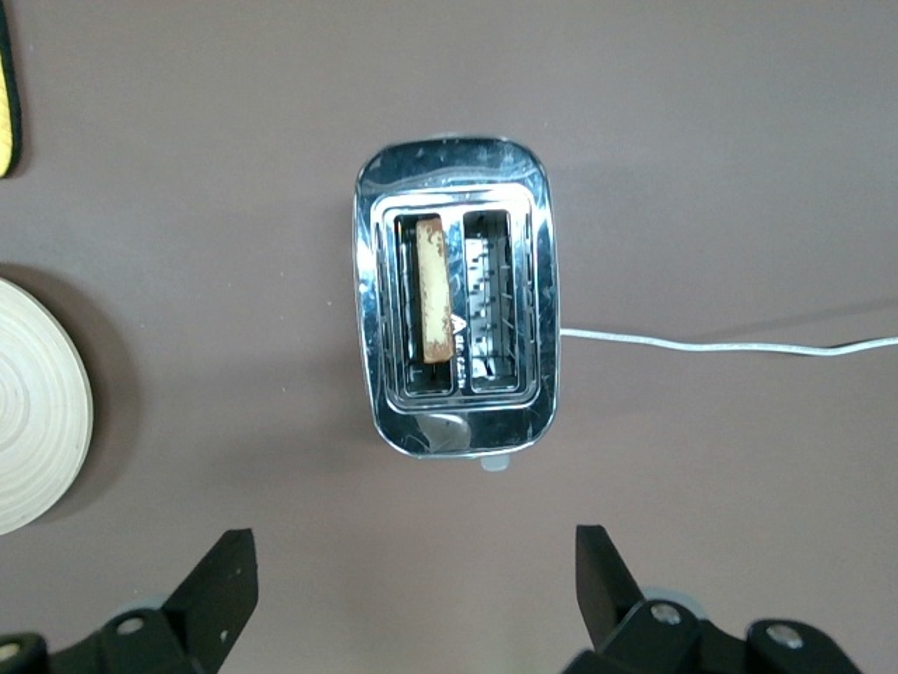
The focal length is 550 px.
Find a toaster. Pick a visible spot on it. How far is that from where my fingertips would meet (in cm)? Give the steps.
Where the fingertips would meet: at (416, 537), depth ≈ 16.4 cm
Toaster: at (453, 232), depth ≈ 41.1 cm
Forward = object depth − fingertip depth = 41.1 − 16.4 = 24.7 cm
Right of the fingertips ≈ 1.2 cm
Down from the fingertips ≈ -14.1 cm
Straight-line distance = √(forward² + right² + down²) = √(24.7² + 1.2² + (-14.1)²) = 28.5 cm
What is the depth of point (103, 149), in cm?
57.0
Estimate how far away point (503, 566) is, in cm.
63.1
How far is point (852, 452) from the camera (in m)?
0.61
